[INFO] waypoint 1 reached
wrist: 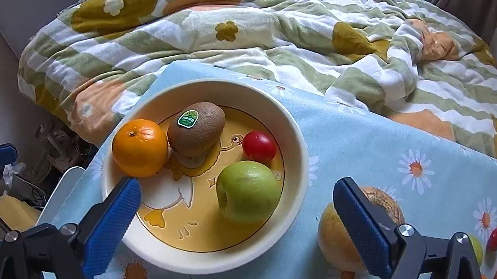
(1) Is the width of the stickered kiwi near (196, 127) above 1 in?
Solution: yes
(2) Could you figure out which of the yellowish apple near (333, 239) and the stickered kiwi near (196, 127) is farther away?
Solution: the stickered kiwi
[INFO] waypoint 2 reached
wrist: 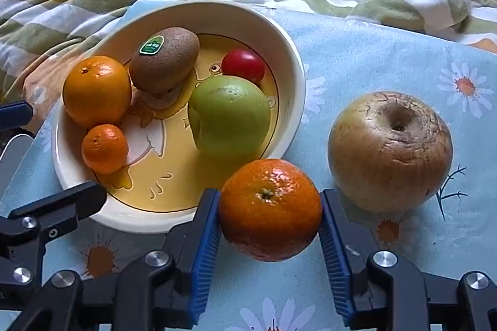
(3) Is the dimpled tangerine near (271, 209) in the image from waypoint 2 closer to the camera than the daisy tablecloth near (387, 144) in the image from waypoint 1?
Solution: yes
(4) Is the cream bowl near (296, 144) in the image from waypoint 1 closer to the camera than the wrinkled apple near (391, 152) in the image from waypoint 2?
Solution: no
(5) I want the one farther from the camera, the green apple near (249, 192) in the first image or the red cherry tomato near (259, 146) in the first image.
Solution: the red cherry tomato
